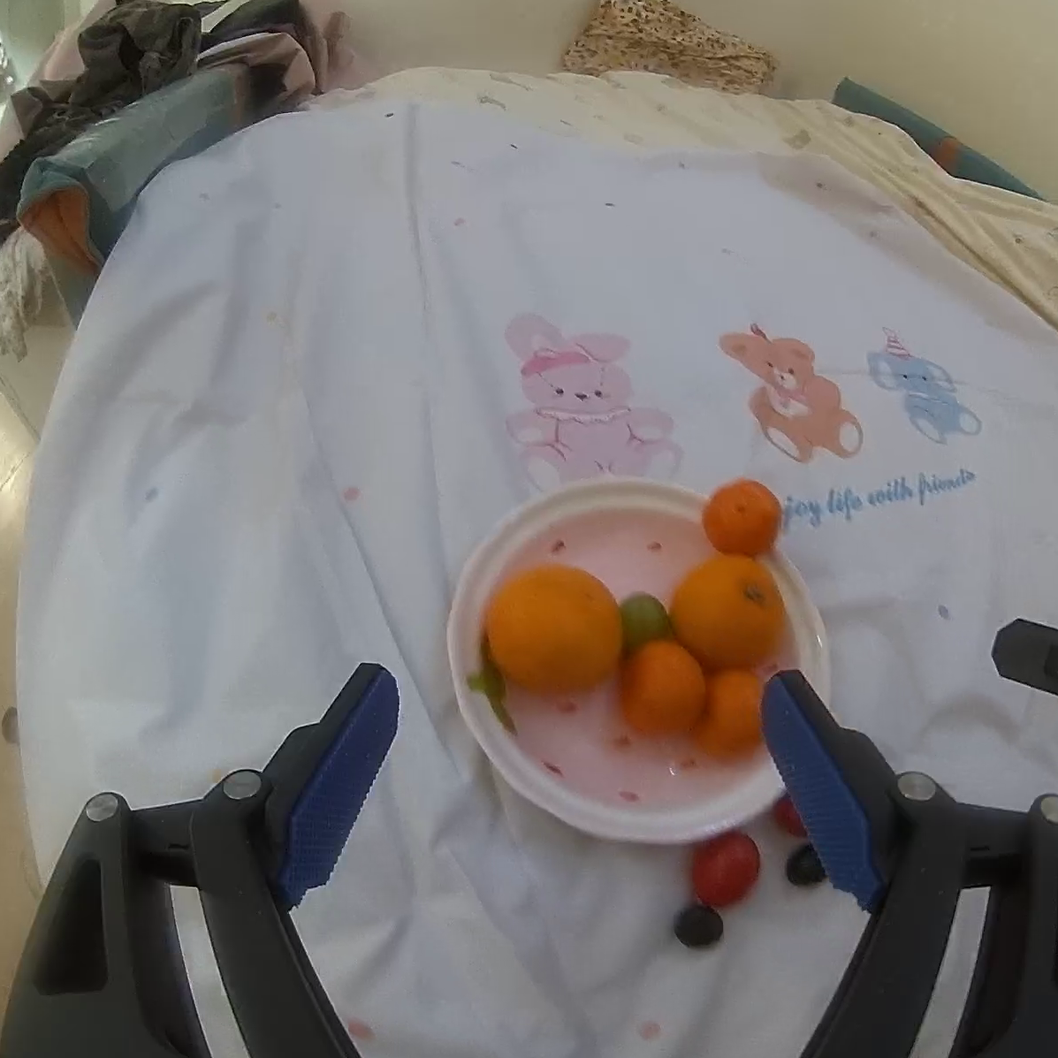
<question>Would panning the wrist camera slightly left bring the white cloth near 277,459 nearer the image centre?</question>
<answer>yes</answer>
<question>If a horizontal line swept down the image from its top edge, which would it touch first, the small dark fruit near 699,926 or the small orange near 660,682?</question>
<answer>the small orange</answer>
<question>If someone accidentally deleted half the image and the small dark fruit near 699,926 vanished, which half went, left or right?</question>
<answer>right</answer>
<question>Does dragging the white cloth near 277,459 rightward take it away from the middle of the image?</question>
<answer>no</answer>
